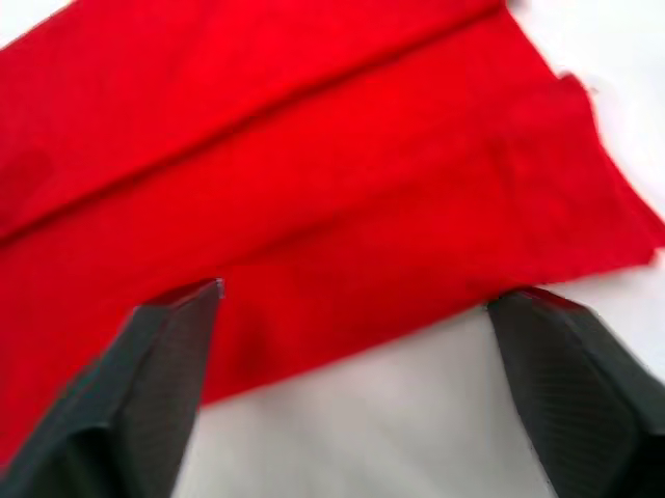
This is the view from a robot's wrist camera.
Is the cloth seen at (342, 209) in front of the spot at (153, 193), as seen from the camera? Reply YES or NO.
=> YES
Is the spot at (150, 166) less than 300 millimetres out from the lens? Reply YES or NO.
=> YES
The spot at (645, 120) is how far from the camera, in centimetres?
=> 9.9 centimetres, roughly.
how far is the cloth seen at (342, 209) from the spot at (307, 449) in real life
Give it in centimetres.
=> Just about 6.7 centimetres.
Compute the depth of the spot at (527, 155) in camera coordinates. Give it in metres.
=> About 0.103 metres.
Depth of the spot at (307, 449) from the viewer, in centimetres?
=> Roughly 10.9 centimetres from the viewpoint.
